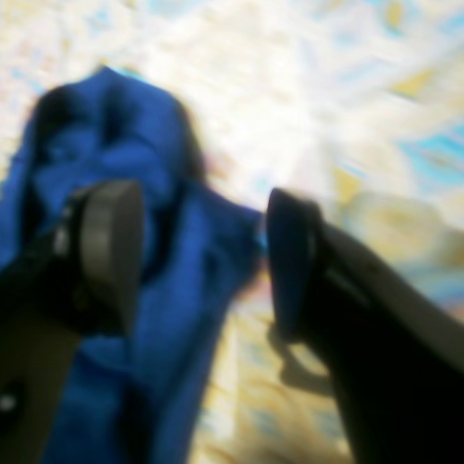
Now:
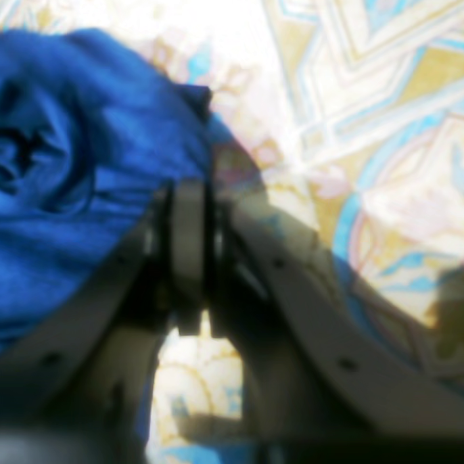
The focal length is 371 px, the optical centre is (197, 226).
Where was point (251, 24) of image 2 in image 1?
[330, 164]
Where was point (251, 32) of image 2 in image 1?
[329, 172]
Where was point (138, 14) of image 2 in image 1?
[223, 123]
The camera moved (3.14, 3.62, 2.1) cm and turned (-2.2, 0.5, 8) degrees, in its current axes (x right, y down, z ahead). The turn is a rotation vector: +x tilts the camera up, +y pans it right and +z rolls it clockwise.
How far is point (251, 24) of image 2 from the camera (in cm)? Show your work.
In image 1: (330, 164)
Lens distortion: small
Corrected for the turn = (330, 164) rotated by (2.2, -0.5, -8) degrees = (316, 132)
Disparity in y = 132 - 24 = 108 px
Pixels from centre = 132 - 226 = -94 px
Depth = (focal length × move down - pixels from centre × move ahead) / disparity = (371 × 3.62 - (-94) × 2.1) / 108 = (1343.02 - (-197.4)) / 108 = 1540.42 / 108 = 14.3 cm
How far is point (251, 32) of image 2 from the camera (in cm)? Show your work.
In image 1: (329, 172)
Lens distortion: small
Corrected for the turn = (329, 172) rotated by (2.2, -0.5, -8) degrees = (316, 140)
Disparity in y = 140 - 32 = 108 px
Pixels from centre = 140 - 226 = -86 px
Depth = (focal length × move down - pixels from centre × move ahead) / disparity = (371 × 3.62 - (-86) × 2.1) / 108 = (1343.02 - (-180.6)) / 108 = 1523.62 / 108 = 14.1 cm
